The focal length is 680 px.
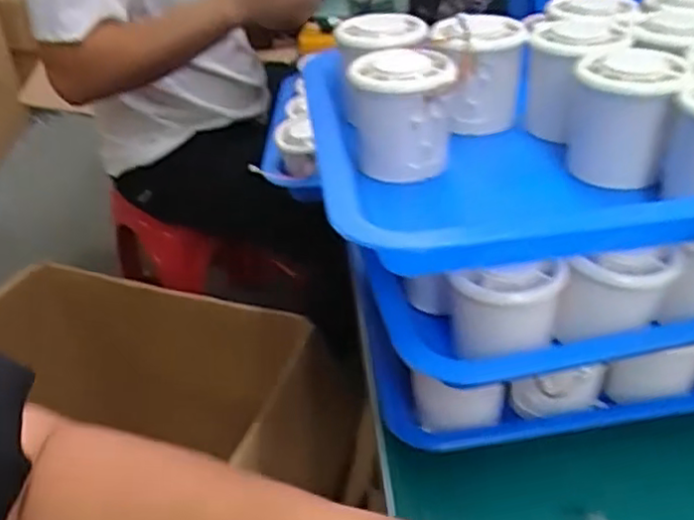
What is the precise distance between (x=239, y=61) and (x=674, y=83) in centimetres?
91.0

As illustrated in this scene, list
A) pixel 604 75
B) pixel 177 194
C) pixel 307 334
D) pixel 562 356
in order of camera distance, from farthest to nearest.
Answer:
1. pixel 177 194
2. pixel 307 334
3. pixel 604 75
4. pixel 562 356

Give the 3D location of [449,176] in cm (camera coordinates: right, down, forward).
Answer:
(5.9, -4.7, 39.2)

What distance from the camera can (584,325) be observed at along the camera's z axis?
1.095ft

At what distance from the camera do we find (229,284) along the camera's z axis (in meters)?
1.25

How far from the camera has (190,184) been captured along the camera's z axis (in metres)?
1.10

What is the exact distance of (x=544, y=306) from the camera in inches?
12.77

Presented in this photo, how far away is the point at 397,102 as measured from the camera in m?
0.36

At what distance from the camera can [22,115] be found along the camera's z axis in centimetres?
228.8

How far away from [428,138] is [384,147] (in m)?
0.02

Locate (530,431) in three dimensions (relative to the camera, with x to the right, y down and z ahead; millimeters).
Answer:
(100, 93, 358)

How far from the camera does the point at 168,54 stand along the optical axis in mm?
838

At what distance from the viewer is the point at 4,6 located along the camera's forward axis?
2381mm

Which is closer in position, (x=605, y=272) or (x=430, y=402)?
(x=605, y=272)

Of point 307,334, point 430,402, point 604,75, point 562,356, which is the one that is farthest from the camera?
point 307,334

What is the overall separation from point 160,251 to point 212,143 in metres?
0.27

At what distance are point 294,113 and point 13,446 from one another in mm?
437

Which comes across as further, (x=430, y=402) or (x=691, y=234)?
(x=430, y=402)

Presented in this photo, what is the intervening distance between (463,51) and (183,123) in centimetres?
76.5

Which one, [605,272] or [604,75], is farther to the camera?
[604,75]

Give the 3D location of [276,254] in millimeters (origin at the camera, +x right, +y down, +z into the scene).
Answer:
(-118, -7, 1152)

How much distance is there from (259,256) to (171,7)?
0.40 meters

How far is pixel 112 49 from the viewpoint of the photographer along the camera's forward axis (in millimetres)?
852
